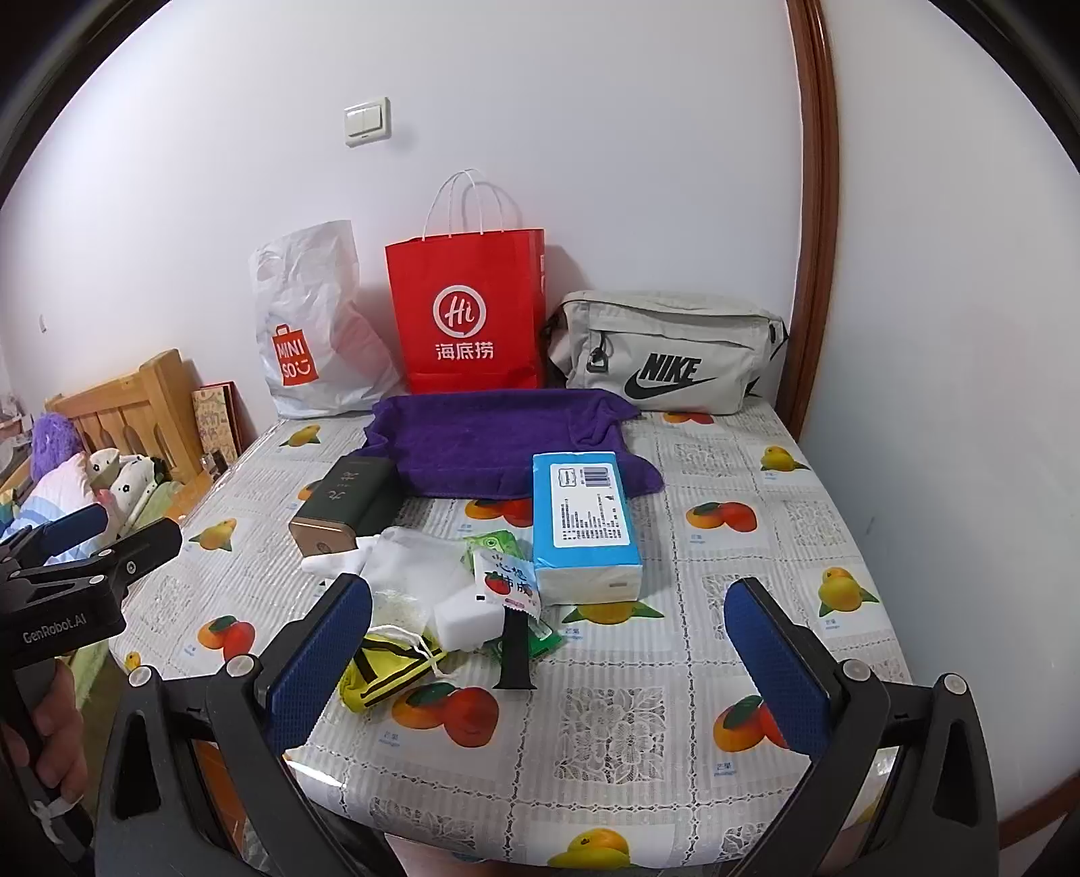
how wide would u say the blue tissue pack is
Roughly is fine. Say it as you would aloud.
Three inches.
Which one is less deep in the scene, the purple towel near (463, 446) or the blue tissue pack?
The blue tissue pack.
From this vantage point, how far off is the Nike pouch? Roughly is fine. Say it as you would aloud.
Twenty-three inches.
